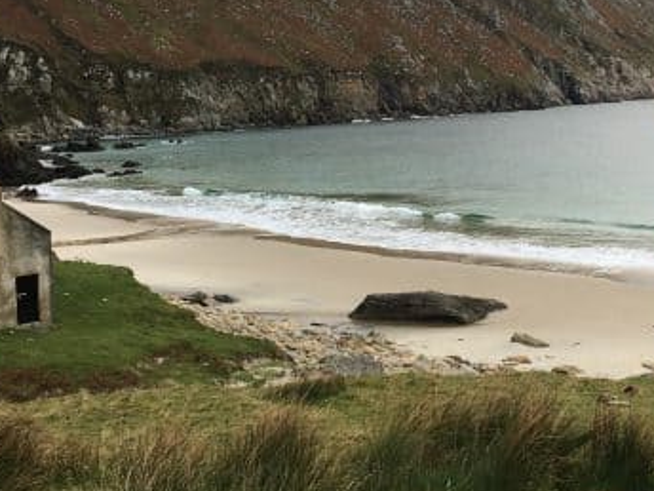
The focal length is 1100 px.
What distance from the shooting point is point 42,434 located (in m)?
8.02

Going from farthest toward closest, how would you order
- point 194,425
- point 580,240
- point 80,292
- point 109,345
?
1. point 580,240
2. point 80,292
3. point 109,345
4. point 194,425

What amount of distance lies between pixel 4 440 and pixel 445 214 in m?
42.1

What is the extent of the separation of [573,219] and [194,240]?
16198 mm

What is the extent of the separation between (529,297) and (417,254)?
339 inches

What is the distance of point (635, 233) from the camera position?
40742 millimetres

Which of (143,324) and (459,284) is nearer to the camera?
(143,324)

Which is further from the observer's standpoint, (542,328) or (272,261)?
(272,261)

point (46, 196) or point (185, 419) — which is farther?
point (46, 196)

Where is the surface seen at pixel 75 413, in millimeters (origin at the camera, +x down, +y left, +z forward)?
(1895, 2840, 12761)

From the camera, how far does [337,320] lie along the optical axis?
1022 inches

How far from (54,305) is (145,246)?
1553 centimetres

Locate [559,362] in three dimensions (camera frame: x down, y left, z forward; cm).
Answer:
(221, -441, 2077)

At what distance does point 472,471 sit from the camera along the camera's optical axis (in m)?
6.27

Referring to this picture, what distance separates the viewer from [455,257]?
35044 mm

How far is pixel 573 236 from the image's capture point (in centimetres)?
4032

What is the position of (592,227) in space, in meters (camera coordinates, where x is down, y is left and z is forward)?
(-0.71, -10.41, 42.77)

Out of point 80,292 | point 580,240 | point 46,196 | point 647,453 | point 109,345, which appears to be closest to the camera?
point 647,453

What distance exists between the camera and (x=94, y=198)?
5496 centimetres

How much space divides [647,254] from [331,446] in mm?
29804

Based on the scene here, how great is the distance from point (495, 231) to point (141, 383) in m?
26.4

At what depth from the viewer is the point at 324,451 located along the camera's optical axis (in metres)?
6.60

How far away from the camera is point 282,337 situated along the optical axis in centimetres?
2284
